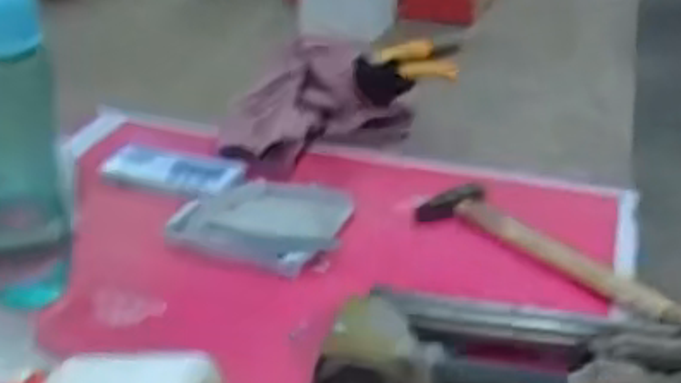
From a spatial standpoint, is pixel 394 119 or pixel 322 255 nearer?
pixel 322 255

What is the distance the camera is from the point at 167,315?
2.317ft

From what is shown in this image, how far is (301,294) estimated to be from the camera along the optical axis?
29.46 inches

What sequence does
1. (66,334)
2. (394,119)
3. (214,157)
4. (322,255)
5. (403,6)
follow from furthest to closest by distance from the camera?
1. (403,6)
2. (394,119)
3. (214,157)
4. (322,255)
5. (66,334)

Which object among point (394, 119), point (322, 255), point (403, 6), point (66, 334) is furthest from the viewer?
point (403, 6)

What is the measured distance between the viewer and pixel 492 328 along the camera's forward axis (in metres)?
0.656

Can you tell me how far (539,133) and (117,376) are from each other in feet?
2.185

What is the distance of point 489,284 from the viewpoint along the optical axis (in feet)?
2.543

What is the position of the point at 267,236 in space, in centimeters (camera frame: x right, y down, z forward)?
(-6.1, 3.8, 81.1)

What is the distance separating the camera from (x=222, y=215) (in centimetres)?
83.5

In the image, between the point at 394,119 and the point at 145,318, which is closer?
the point at 145,318

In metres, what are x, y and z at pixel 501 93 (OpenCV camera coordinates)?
(0.183, -0.112, 1.098)

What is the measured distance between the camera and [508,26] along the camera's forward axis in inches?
53.28

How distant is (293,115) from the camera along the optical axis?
0.977 metres

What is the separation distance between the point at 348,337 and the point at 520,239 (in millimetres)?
281

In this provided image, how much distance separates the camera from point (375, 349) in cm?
56.3

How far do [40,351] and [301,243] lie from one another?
8.84 inches

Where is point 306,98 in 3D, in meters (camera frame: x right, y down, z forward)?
(-0.035, -0.097, 1.004)

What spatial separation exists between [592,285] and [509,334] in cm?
11.8

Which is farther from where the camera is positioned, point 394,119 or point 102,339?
point 394,119

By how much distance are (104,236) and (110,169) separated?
0.129 metres

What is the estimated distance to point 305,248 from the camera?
772 millimetres

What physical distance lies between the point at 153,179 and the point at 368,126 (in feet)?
0.783
